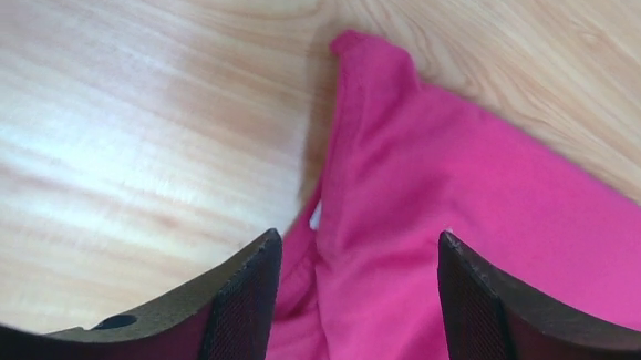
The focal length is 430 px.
The lateral move that lines the hand up with the pink cloth near <422, 164> is 3.4 centimetres right.
Counting only the direction the gripper points, the pink cloth near <422, 164> is ahead of the jaw tips by 8.3 centimetres.
